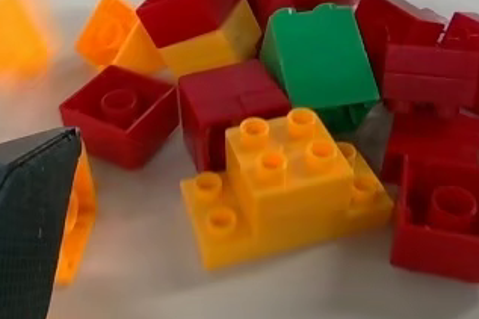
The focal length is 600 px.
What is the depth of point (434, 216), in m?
0.17
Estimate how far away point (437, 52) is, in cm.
19.1
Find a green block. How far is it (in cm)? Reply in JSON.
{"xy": [312, 52], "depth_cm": 20.6}
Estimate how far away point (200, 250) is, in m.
0.19
